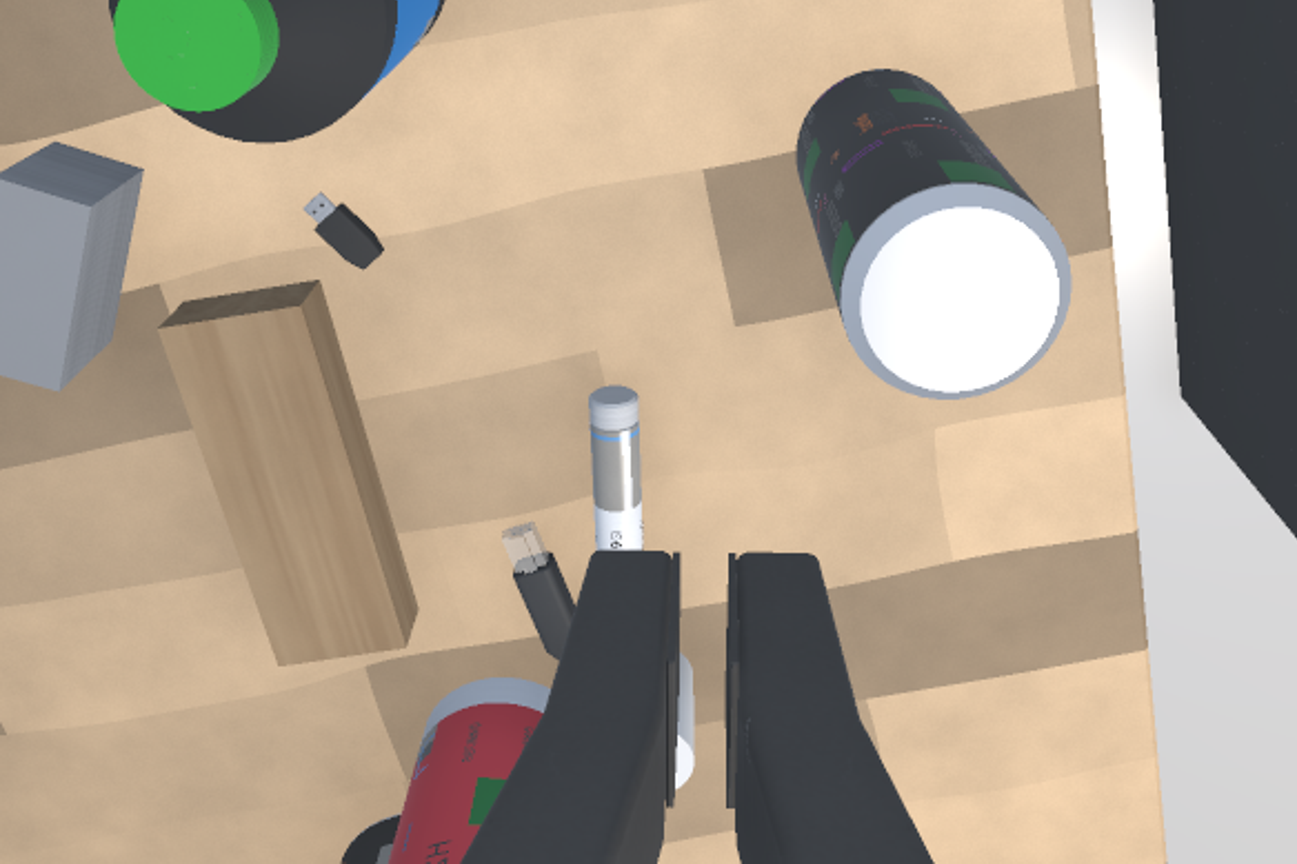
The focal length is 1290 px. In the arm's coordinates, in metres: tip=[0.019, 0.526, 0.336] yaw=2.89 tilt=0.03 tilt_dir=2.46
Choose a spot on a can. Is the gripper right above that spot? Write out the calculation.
Can: pixel (927, 240)
Where the gripper would land: (690, 101)
Error right in the picture ≈ 0.052 m
Error up in the picture ≈ 0.000 m
Picture right, in the arm's axes = (cos(yaw), sin(yaw)) = (cos(2.89), sin(2.89)) = (-0.969, 0.249)
Picture up, in the arm's axes = (-sin(yaw), cos(yaw)) = (-0.249, -0.969)
Move = error right × picture right + error up × picture up = 0.052 × (-0.969, 0.249) + 0.000 × (-0.249, -0.969) = (-0.050, 0.013) m
Goal = tip + move = (0.019, 0.526) + (-0.050, 0.013) = (-0.031, 0.539) m
Length of the move = √((-0.050)² + 0.013²) = 0.052 m
Lined up (within 0.02 m)? 0.052 ≥ 0.02, so no
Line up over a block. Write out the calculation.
Block: pixel (292, 469)
Where the gripper would land: (690, 101)
Error right in the picture ≈ -0.131 m
Error up in the picture ≈ -0.121 m
Picture right, in the arm's axes = (cos(yaw), sin(yaw)) = (cos(2.89), sin(2.89)) = (-0.969, 0.249)
Picture up, in the arm's axes = (-sin(yaw), cos(yaw)) = (-0.249, -0.969)
Move = error right × picture right + error up × picture up = -0.131 × (-0.969, 0.249) + (-0.121) × (-0.249, -0.969) = (0.157, 0.085) m
Goal = tip + move = (0.019, 0.526) + (0.157, 0.085) = (0.176, 0.611) m
Length of the move = √(0.157² + 0.085²) = 0.179 m
Lined up before moving (within 0.02 m)? 0.179 ≥ 0.02, so no
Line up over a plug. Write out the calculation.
Plug: pixel (345, 232)
Where the gripper would land: (690, 101)
Error right in the picture ≈ -0.110 m
Error up in the picture ≈ -0.043 m
Picture right, in the arm's axes = (cos(yaw), sin(yaw)) = (cos(2.89), sin(2.89)) = (-0.969, 0.249)
Picture up, in the arm's axes = (-sin(yaw), cos(yaw)) = (-0.249, -0.969)
Move = error right × picture right + error up × picture up = -0.110 × (-0.969, 0.249) + (-0.043) × (-0.249, -0.969) = (0.117, 0.014) m
Goal = tip + move = (0.019, 0.526) + (0.117, 0.014) = (0.136, 0.540) m
Length of the move = √(0.117² + 0.014²) = 0.118 m
Lined up before moving (within 0.02 m)? 0.118 ≥ 0.02, so no
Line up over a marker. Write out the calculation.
Marker: pixel (616, 469)
Where the gripper would land: (690, 101)
Error right in the picture ≈ -0.023 m
Error up in the picture ≈ -0.124 m
Picture right, in the arm's axes = (cos(yaw), sin(yaw)) = (cos(2.89), sin(2.89)) = (-0.969, 0.249)
Picture up, in the arm's axes = (-sin(yaw), cos(yaw)) = (-0.249, -0.969)
Move = error right × picture right + error up × picture up = -0.023 × (-0.969, 0.249) + (-0.124) × (-0.249, -0.969) = (0.053, 0.114) m
Goal = tip + move = (0.019, 0.526) + (0.053, 0.114) = (0.072, 0.640) m
Length of the move = √(0.053² + 0.114²) = 0.126 m
Lined up before moving (within 0.02 m)? 0.126 ≥ 0.02, so no
